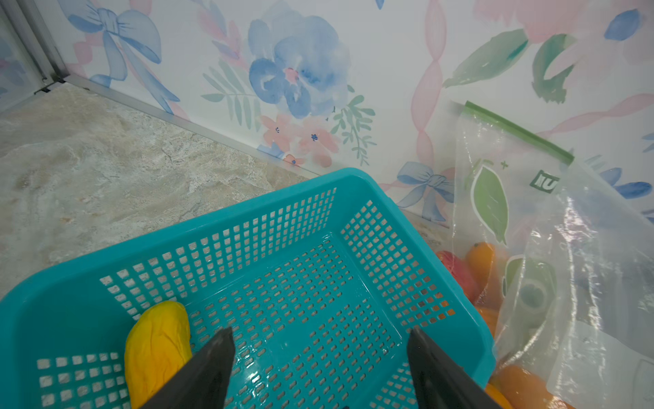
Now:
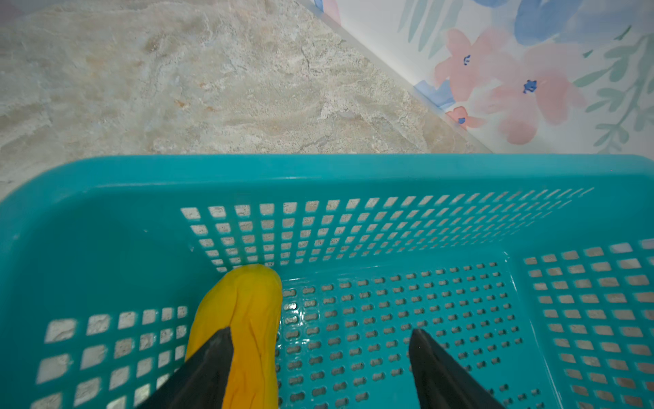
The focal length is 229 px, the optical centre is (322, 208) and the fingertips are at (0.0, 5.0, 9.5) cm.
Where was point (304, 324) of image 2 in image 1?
[211, 328]
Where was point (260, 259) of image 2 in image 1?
[163, 297]
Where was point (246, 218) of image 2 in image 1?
[142, 271]
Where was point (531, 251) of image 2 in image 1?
[340, 226]
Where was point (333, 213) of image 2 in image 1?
[196, 250]
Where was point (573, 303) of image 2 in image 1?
[362, 244]
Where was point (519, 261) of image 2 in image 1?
[339, 234]
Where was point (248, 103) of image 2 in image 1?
[127, 200]
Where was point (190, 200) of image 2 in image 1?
[102, 274]
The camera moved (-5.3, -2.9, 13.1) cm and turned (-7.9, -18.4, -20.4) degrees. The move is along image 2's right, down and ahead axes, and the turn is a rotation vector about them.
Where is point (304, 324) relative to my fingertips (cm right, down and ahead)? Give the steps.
In image 1: (211, 328)
Lens distortion: small
Corrected for the turn = (211, 328) rotated by (7.9, 18.4, 20.4) degrees = (270, 254)
Shift in y = 254 - 324 = -70 px
Pixels from centre = 254 - 208 = 46 px
Depth = (focal length * move down - pixels from centre * move ahead) / shift = (229 * (-2.9) - 46 * 13.1) / (-70) = (-664.1 - 602.6) / (-70) = -1266.7 / (-70) = 18.1 cm
Right of the camera: about -1.4 cm
Down from the camera: about 8.6 cm
Offset = (right, down, depth) - fingertips = (-1.4, 8.6, 18.1) - (0.0, 5.0, 9.5) = (-1.4, 3.6, 8.6) cm
If I closed now, would that point be between the fingertips? no
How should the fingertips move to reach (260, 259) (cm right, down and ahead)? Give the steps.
In image 1: (163, 297)
Lens distortion: small, but non-square pixels can throw off triangulation
Depth by eye: about 15.2 cm
Right of the camera: about -4.1 cm
Down from the camera: about 3.2 cm
Offset = (right, down, depth) - fingertips = (-4.1, 3.2, 15.2) - (0.0, 5.0, 9.5) = (-4.1, -1.8, 5.7) cm
If I closed now, would that point be between the fingertips? no
